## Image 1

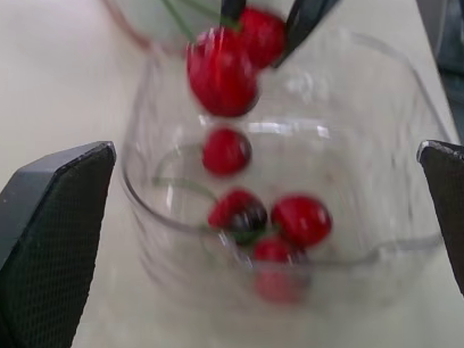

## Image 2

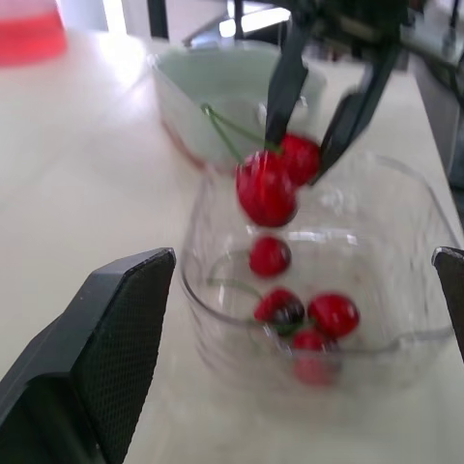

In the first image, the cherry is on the right.
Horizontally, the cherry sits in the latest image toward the right.
